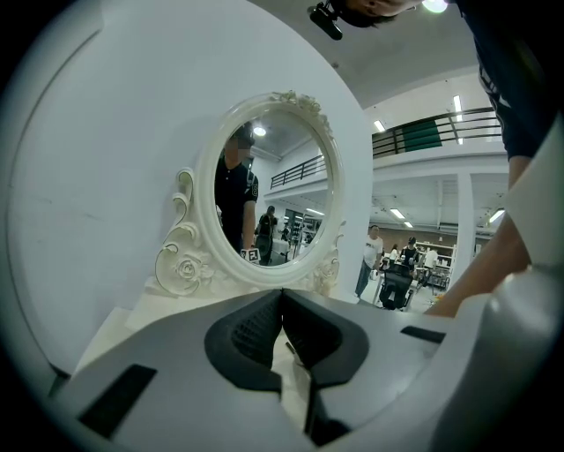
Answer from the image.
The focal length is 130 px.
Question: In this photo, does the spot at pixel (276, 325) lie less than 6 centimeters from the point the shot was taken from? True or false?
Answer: false

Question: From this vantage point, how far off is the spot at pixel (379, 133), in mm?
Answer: ~2640 millimeters

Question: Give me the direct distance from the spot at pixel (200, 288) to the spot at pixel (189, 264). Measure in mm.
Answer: ~80 millimeters

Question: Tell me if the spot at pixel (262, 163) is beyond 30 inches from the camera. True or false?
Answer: false

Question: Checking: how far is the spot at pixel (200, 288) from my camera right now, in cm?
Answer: ~30.7 centimeters

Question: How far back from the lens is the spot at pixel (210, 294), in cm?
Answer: ~32.1 centimeters

